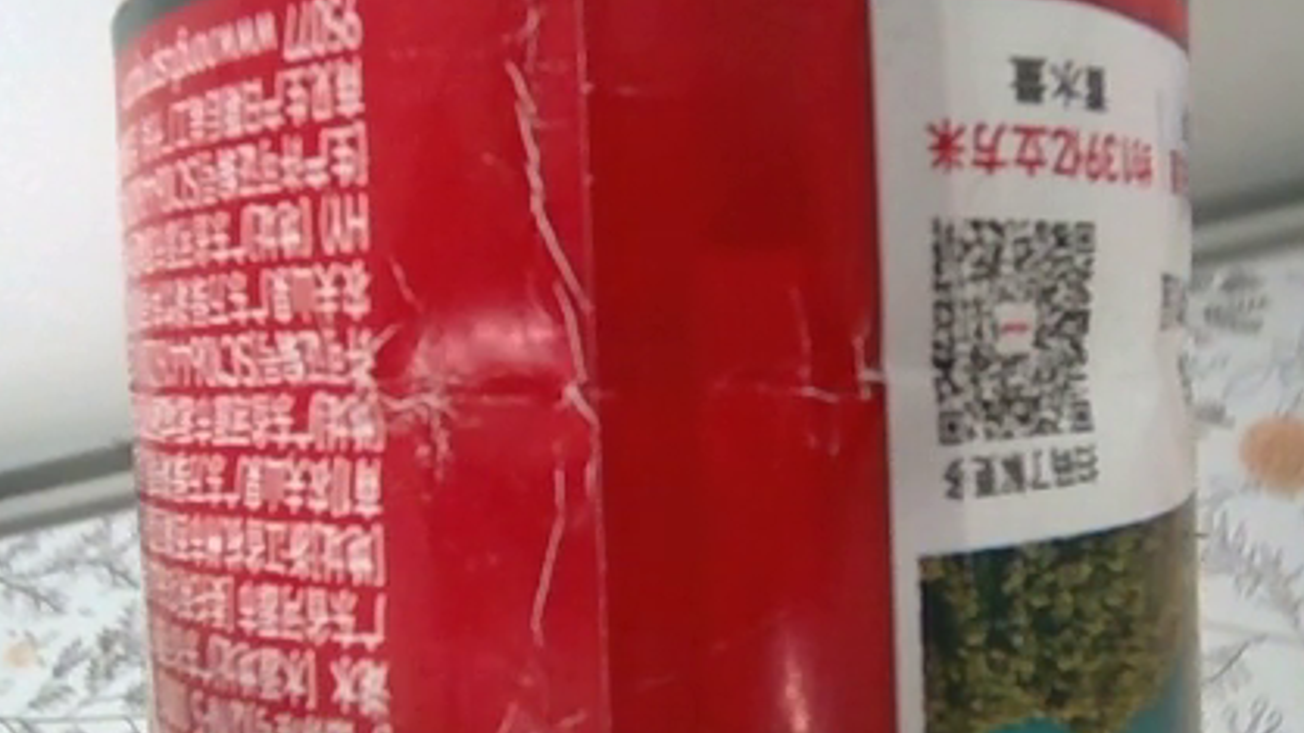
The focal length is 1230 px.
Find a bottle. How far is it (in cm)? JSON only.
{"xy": [650, 26], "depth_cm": 5.4}
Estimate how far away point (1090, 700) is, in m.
0.059
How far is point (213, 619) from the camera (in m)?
0.061
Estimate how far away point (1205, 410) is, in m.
0.434
